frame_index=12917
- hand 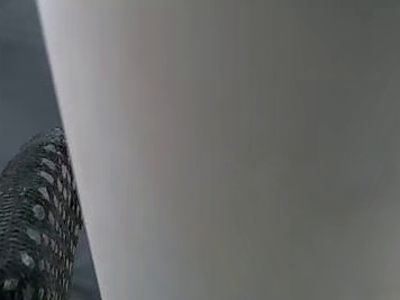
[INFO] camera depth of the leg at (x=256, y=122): 47mm
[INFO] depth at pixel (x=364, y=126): 48mm
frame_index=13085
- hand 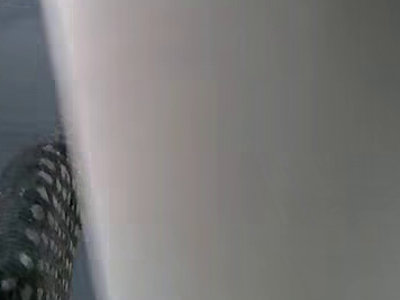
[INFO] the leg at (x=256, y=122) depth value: 47mm
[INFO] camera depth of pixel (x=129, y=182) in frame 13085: 57mm
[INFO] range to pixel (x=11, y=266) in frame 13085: 58mm
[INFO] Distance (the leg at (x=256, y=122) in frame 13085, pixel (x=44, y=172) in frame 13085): 40mm
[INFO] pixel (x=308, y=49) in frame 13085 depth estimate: 43mm
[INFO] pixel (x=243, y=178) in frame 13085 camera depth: 51mm
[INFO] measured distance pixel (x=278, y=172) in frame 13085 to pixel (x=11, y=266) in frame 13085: 37mm
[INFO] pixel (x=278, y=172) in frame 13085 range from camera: 50mm
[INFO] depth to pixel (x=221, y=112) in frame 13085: 48mm
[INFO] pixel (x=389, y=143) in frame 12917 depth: 50mm
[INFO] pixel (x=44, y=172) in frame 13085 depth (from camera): 72mm
